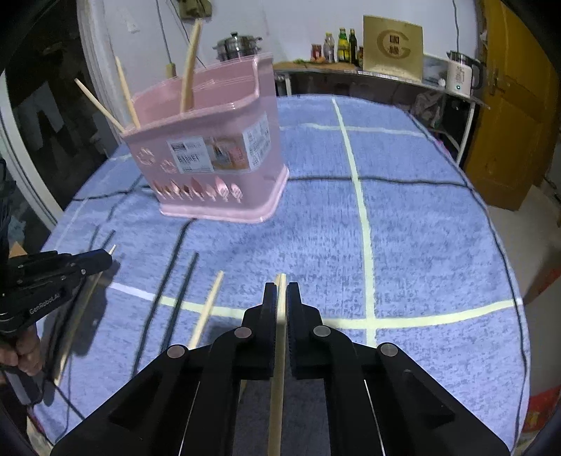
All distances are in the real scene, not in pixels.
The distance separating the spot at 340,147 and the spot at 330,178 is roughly 79 mm.
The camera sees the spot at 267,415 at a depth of 98 mm.
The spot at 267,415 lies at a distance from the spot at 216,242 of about 147 mm.
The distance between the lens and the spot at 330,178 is 228 mm.
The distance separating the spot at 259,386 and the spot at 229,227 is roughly 140 mm.
